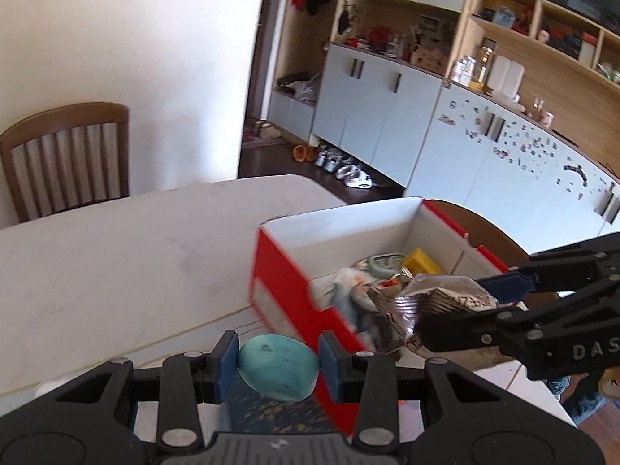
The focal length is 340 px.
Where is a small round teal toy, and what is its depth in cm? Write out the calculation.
Location: (280, 367)
Edges: (268, 397), (286, 336)
Apparent span = √((286 − 268)² + (397 − 336)²) = 64 px
True span ≈ 2.6 cm
Depth = focal length × true span / apparent span = 340 × 2.6 / 64 = 13.8 cm
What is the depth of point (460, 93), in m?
1.558
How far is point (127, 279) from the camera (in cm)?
39.1
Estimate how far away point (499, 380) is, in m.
0.356
